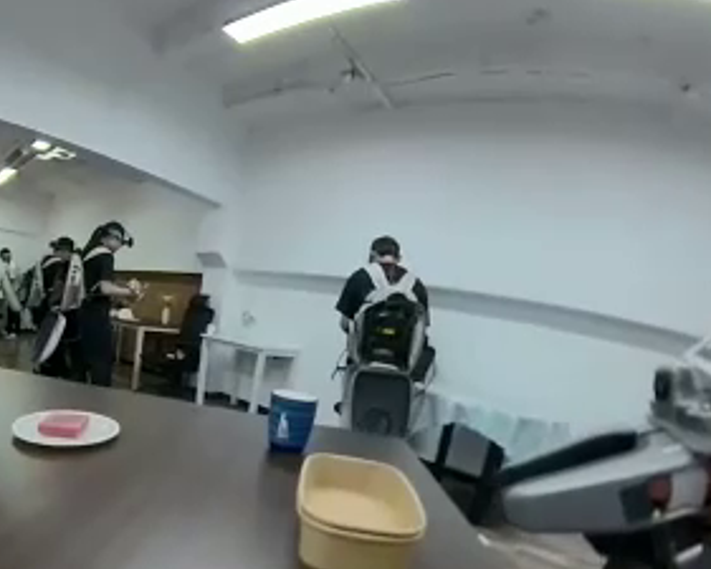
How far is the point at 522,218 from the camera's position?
121.49 inches

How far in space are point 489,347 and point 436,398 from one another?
102.1 cm

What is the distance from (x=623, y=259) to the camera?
2.698 metres

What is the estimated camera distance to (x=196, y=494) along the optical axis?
354 mm

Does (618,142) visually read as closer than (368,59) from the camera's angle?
Yes

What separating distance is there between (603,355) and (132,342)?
4851 millimetres

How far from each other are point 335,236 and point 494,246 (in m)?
1.468

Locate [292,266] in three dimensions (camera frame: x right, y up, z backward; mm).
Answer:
(-638, 193, -3943)

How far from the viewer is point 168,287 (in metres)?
4.403

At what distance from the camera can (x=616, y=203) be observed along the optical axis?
2802 mm

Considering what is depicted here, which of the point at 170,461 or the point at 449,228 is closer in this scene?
the point at 170,461

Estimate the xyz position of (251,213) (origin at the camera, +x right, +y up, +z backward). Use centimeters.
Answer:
(-114.1, 82.6, -431.0)

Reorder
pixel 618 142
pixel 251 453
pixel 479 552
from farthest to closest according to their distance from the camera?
pixel 618 142 → pixel 251 453 → pixel 479 552

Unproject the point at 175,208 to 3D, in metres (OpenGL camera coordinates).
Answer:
(-2.197, 1.037, -4.599)

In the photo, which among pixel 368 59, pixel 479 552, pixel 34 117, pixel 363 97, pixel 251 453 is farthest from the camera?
pixel 363 97

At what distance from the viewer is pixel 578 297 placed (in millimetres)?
2784

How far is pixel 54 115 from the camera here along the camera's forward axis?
99.69 inches

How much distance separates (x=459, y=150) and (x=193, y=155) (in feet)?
8.586

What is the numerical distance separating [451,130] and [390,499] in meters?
3.609

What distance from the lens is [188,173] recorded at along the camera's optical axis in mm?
3887

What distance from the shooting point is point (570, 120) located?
10.085 ft

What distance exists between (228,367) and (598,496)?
13.578 feet

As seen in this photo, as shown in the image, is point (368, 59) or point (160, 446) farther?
point (368, 59)
